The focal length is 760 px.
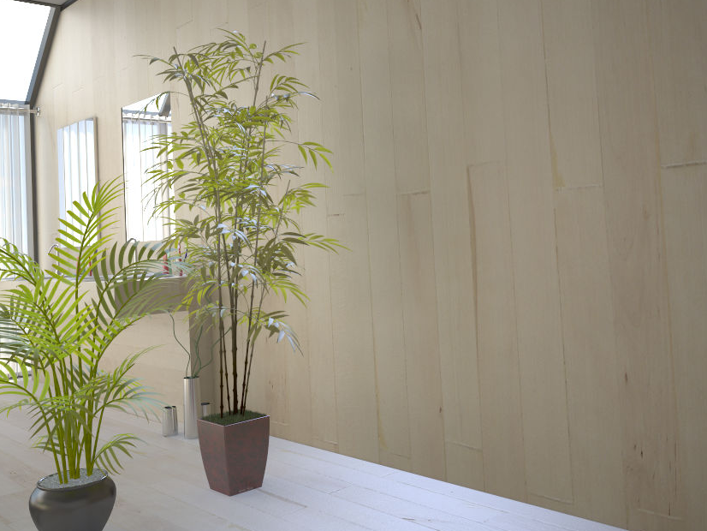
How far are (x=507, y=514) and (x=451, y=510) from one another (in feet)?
0.61

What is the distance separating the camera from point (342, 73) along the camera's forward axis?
3.21 m

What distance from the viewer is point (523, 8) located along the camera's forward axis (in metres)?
2.49

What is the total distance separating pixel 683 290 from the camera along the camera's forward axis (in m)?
2.15

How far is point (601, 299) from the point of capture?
7.72 ft

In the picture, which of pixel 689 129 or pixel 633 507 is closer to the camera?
pixel 689 129

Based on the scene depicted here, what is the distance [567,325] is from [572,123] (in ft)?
2.13

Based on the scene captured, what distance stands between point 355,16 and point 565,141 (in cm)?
118

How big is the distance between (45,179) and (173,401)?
259 cm

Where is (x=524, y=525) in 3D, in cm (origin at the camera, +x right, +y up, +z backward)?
(54, -81, -243)

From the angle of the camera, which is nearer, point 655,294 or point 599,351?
point 655,294

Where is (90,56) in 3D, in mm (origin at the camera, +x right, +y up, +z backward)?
(-1810, 1433, -5177)

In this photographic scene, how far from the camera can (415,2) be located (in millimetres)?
2862

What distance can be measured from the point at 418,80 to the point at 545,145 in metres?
0.65

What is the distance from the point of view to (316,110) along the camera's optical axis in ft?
11.0

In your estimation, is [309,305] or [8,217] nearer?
[309,305]

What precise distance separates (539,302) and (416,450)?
0.85 m

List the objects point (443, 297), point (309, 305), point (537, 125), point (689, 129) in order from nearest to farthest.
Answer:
point (689, 129), point (537, 125), point (443, 297), point (309, 305)

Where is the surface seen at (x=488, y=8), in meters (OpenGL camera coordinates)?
(0.48, 0.90, -2.60)

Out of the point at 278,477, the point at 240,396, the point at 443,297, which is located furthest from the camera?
the point at 240,396

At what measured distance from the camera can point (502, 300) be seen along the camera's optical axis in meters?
2.64

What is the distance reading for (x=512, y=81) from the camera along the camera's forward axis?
100 inches

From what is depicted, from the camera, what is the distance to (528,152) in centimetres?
252
